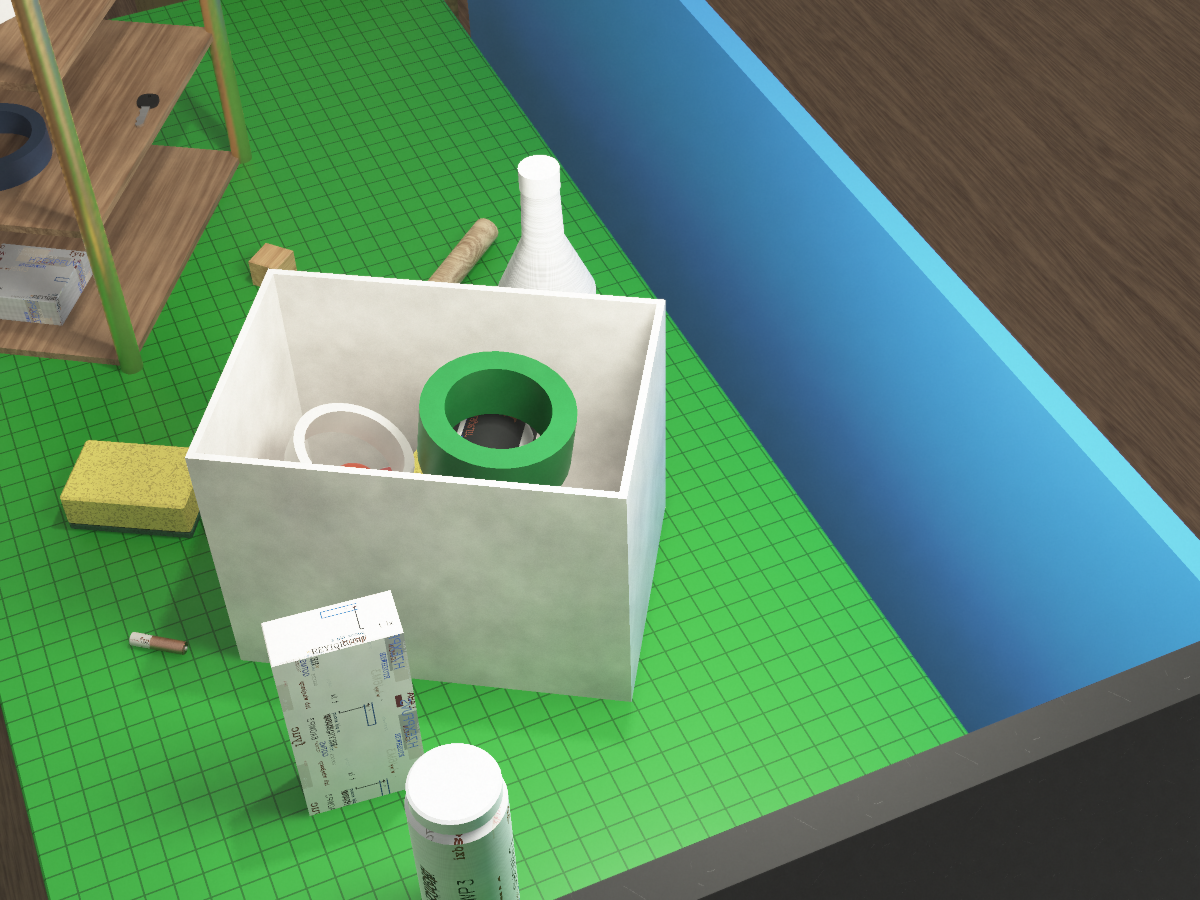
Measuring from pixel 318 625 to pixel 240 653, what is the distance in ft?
0.713

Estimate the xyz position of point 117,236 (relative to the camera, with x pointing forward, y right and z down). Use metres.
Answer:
(1.705, -0.464, -0.205)

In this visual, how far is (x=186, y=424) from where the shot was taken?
1530 mm

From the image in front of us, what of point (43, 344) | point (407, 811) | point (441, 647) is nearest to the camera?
point (407, 811)

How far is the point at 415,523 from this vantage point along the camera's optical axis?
1.203m

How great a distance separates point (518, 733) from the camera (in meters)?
1.293

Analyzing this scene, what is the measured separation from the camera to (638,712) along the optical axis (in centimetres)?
130.3

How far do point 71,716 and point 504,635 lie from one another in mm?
332

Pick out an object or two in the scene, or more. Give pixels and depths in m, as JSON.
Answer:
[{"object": "box", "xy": [41, 283], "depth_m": 1.614}]

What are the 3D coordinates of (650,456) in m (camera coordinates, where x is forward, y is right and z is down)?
(1.287, 0.037, 0.005)

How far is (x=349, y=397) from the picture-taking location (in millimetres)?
1407

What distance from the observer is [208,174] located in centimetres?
177.2

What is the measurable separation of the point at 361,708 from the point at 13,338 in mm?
625

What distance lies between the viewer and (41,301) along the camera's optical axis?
159.7 centimetres

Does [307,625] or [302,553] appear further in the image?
[302,553]

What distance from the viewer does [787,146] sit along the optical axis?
1.439 metres

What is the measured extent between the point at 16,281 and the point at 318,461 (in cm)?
37.2
